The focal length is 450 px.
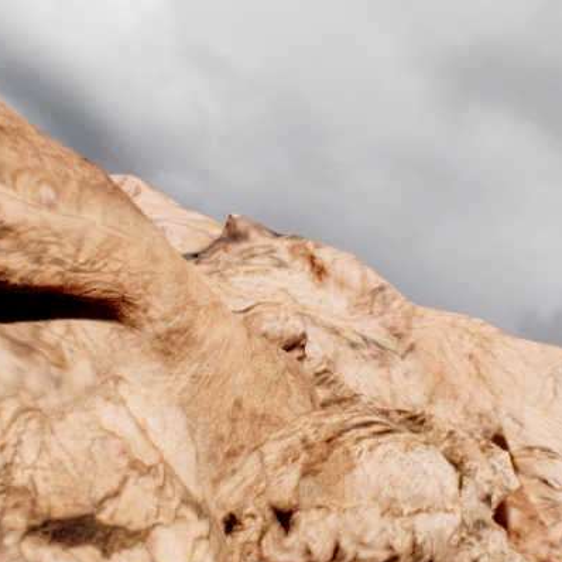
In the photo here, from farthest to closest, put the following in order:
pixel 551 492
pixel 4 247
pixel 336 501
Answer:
pixel 551 492 > pixel 336 501 > pixel 4 247

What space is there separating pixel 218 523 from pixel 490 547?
19.4 feet

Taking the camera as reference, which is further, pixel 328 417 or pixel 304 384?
pixel 304 384

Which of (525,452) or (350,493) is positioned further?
(525,452)

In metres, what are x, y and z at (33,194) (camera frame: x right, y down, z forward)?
(-4.15, -1.43, 8.21)

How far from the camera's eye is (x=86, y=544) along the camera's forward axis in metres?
6.22

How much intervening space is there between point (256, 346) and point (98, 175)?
5246 millimetres

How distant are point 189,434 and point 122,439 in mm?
1717

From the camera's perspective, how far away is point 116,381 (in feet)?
28.8

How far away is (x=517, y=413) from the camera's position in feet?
62.8

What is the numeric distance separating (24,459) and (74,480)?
0.78 metres

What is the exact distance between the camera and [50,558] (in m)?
5.67

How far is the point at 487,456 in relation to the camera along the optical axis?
42.3 feet

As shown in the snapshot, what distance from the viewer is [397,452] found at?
935 cm

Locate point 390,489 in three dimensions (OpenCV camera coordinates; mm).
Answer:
(2293, 4341, 8939)

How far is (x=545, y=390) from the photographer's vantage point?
20.5 m

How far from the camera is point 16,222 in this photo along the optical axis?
7499mm

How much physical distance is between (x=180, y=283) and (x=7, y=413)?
13.0 ft

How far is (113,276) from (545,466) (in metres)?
16.6

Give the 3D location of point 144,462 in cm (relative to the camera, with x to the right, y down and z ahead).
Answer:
(-237, 326, 811)

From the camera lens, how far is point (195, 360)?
990cm

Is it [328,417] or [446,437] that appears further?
[446,437]

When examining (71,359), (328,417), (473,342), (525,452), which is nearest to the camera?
(71,359)
